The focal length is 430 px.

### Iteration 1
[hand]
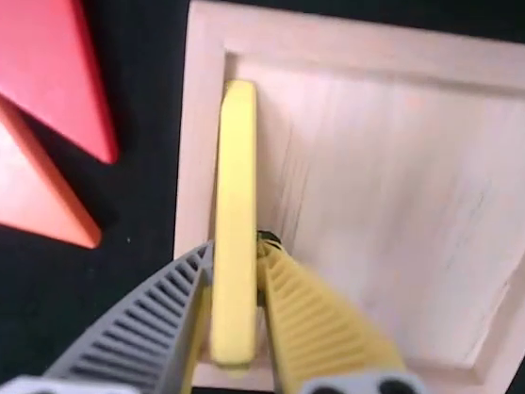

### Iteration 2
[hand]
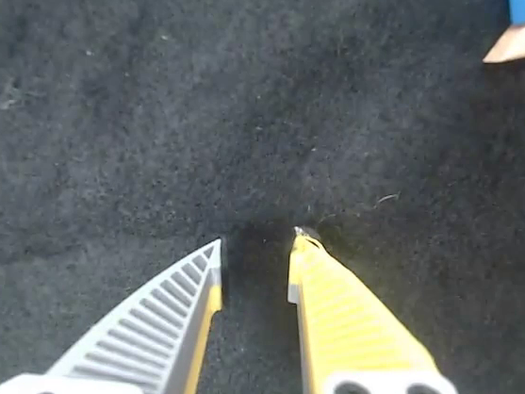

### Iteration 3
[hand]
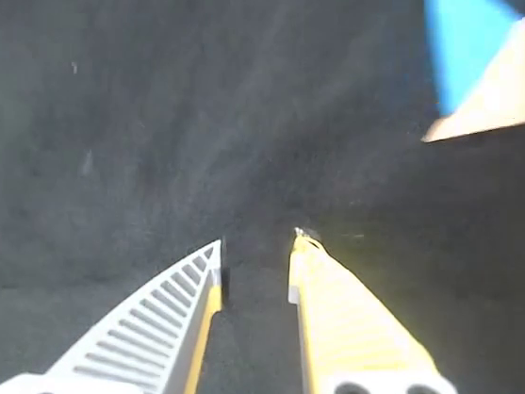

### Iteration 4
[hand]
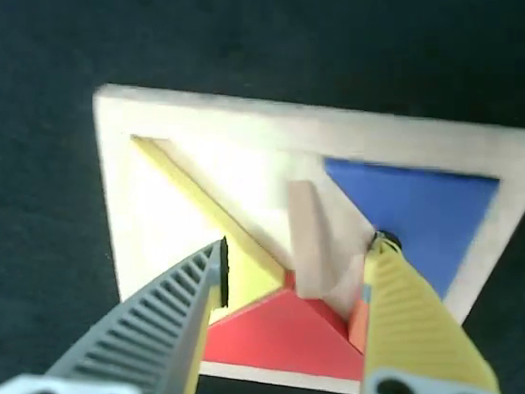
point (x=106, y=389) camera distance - 7.1 cm
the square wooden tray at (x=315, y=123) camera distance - 11.0 cm
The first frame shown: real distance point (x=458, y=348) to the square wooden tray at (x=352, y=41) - 11.2 cm
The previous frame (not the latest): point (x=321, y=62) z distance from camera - 16.1 cm
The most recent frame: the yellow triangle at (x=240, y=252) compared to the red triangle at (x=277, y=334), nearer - the yellow triangle
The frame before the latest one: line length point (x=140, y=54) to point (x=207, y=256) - 8.3 cm
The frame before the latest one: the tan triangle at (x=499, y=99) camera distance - 16.4 cm
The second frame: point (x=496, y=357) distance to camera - 14.4 cm
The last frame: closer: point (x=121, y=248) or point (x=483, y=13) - point (x=483, y=13)
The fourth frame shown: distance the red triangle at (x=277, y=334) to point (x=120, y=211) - 7.3 cm
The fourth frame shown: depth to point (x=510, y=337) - 15.5 cm
